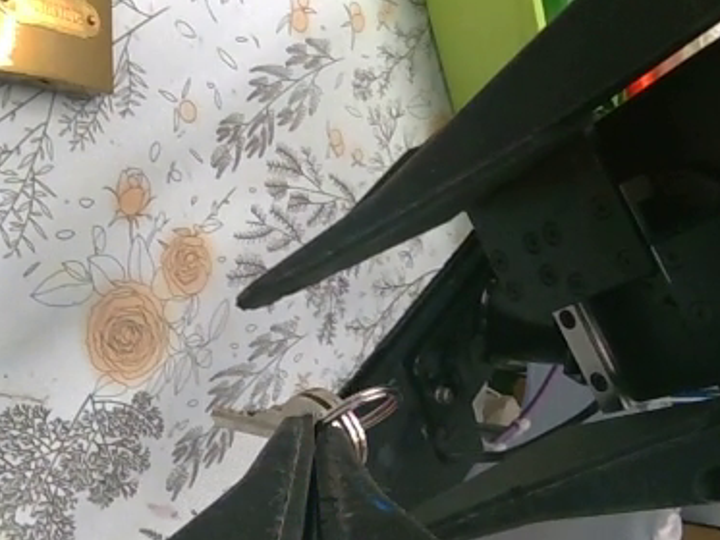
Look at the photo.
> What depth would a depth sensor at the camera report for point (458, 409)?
Around 0.498 metres.
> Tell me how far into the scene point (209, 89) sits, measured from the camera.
Around 0.335 metres.
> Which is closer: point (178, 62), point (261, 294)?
Point (261, 294).
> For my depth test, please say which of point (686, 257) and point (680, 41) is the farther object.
Point (686, 257).
